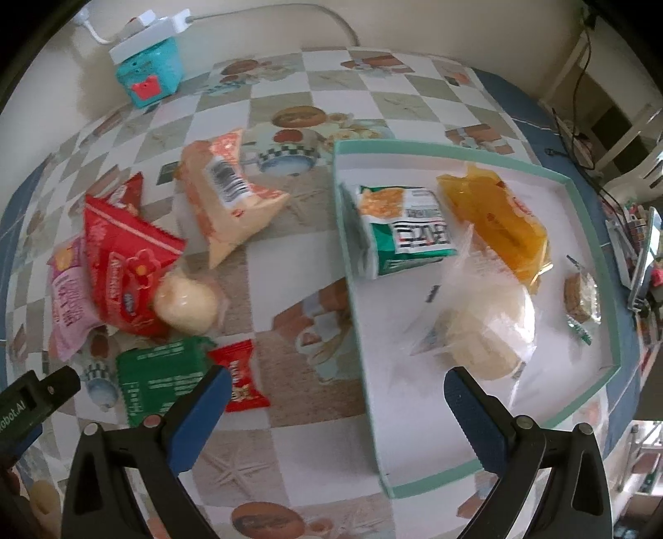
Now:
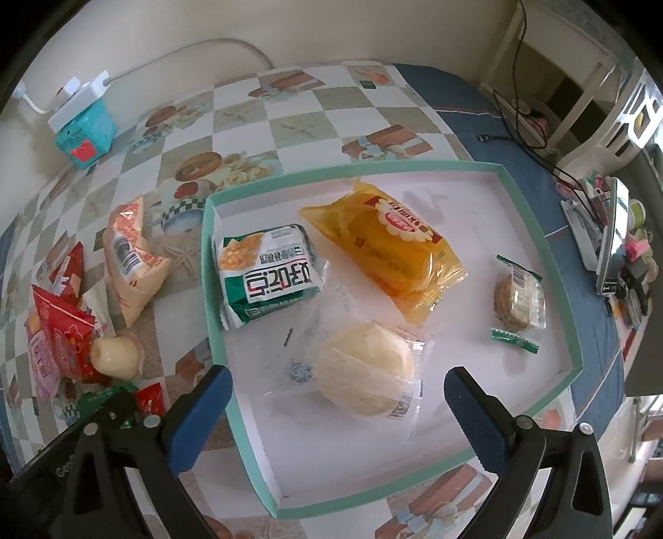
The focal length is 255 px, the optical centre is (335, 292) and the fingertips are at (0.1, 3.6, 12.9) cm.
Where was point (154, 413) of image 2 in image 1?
[239, 378]
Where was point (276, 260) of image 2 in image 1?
[420, 216]
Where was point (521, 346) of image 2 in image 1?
[581, 337]
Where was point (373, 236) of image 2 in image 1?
[501, 214]
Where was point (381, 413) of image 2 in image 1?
[508, 374]
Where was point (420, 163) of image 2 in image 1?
[513, 162]
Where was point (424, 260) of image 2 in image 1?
[541, 243]
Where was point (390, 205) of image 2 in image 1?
[511, 192]
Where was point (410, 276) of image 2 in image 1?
[526, 256]
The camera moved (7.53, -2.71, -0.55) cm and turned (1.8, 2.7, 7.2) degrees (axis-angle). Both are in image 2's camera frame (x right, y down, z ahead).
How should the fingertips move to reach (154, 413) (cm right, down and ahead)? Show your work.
Match in image 1: (239, 378)
Lens distortion: too large to triangulate
Estimated depth ~ 13.2 cm
Right of the camera ~ -12.9 cm
Down from the camera ~ 8.6 cm
From the fingertips = (right, down, depth) - fingertips = (-12.9, 8.6, 13.2) - (0.1, 3.6, 12.9) = (-13.0, 5.0, 0.3) cm
Between the fingers? no
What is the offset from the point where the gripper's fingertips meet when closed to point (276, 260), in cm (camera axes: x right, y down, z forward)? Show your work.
Match in image 1: (420, 216)
Lens distortion: small
Without the rotation = (420, 216) rotated by (-1.8, -2.7, -7.2) degrees = (397, 217)
Parallax in x = 397 - 276 = 121 px
Pixels from centre = 397 - 335 = 62 px
Depth = (focal length * move right - pixels from centre * move ahead) / parallax = (255 * 7.53 - 62 * (-0.55)) / 121 = (1920.15 - (-34.1)) / 121 = 1954.25 / 121 = 16.2 cm
Right of the camera = (x - centre x) * depth / focal length = (276 - 335) * 16.2 / 255 = -3.7 cm
Down from the camera = (y - centre y) * depth / focal length = (260 - 292) * 16.2 / 255 = -2.0 cm
From the fingertips = (right, down, depth) - fingertips = (-3.7, -2.0, 16.2) - (0.1, 3.6, 12.9) = (-3.8, -5.6, 3.3) cm
Between the fingers? no
